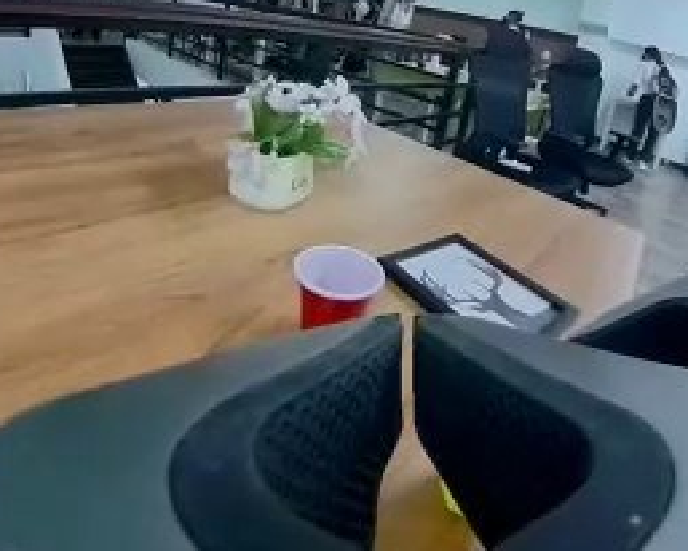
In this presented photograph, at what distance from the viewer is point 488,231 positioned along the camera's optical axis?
628mm

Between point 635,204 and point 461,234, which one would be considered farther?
point 635,204

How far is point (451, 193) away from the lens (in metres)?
0.73

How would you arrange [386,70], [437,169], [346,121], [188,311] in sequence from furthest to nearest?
[386,70]
[437,169]
[346,121]
[188,311]

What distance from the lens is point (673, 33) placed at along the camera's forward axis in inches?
139.69

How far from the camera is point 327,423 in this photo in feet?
0.29

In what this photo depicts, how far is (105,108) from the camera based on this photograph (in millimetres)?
770

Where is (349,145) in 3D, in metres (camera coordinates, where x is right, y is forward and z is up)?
(0.005, 0.560, 0.183)

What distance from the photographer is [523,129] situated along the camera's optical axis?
211.7cm

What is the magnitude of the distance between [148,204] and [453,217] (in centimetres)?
45.9

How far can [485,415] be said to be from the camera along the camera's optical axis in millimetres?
87

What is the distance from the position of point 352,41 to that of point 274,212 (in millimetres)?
1043

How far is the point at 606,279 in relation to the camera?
54.9cm

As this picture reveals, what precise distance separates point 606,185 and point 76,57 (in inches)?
210.42

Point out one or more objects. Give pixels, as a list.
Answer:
- red cup (338,287)

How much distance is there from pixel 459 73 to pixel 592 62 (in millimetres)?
1084

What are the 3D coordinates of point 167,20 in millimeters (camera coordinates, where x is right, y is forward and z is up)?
(-464, 835, 593)

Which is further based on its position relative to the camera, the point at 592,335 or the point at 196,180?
the point at 196,180
